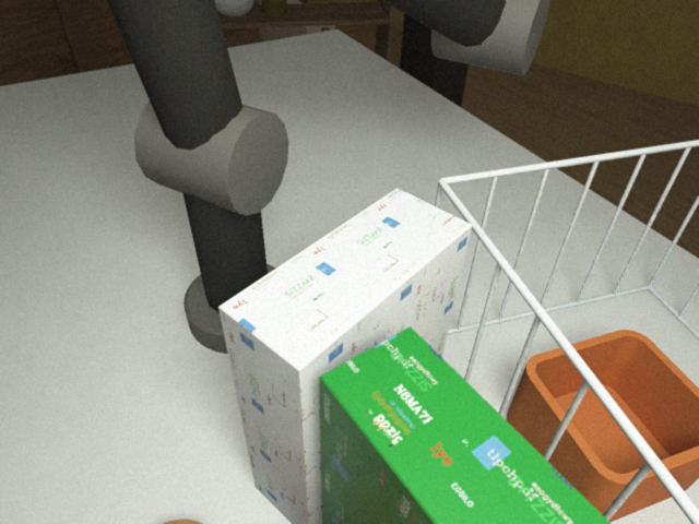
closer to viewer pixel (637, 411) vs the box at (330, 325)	box at (330, 325)
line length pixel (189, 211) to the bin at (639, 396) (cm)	43
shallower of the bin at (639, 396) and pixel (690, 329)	bin at (639, 396)
